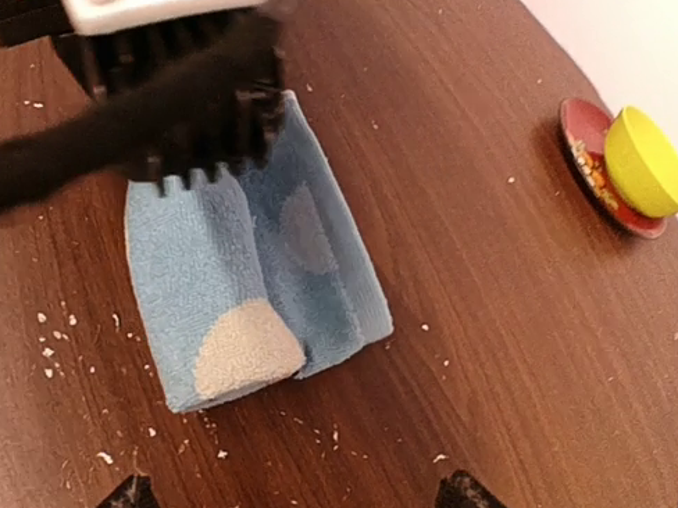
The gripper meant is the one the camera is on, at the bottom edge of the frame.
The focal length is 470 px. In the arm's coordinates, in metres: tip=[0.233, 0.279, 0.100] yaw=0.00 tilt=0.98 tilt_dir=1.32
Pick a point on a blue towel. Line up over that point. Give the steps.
Blue towel: pixel (259, 289)
Spot straight below the gripper: (220, 497)
Error right in the image ≈ 0.000 m
Error up in the image ≈ 0.067 m
Image right, in the arm's axes = (cos(yaw), sin(yaw)) = (cos(0.00), sin(0.00)) = (1.000, 0.000)
Image up, in the arm's axes = (-sin(yaw), cos(yaw)) = (0.000, 1.000)
Move = error right × image right + error up × image up = 0.000 × (1.000, 0.000) + 0.067 × (0.000, 1.000) = (0.000, 0.067) m
Goal = tip + move = (0.233, 0.279) + (0.000, 0.067) = (0.233, 0.346) m
Length of the move = √(0.000² + 0.067²) = 0.067 m
Lined up to begin with (within 0.02 m)? 0.067 ≥ 0.02, so no
